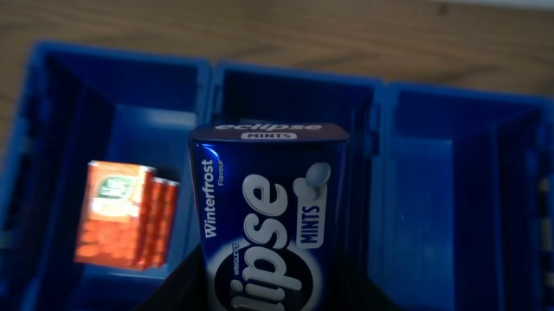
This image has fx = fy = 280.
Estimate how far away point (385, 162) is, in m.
0.157
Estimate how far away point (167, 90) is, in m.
0.194
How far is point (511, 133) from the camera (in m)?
0.182
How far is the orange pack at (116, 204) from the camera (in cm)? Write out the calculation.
Physical size ≈ 6.4 cm
Endpoints: (108, 265), (122, 163)
Size in pixels = √((122 − 108)² + (265 − 163)²) = 103 px
Depth = focal length × physical size / size in pixels = 280 × 6.4 / 103 = 17.4 cm
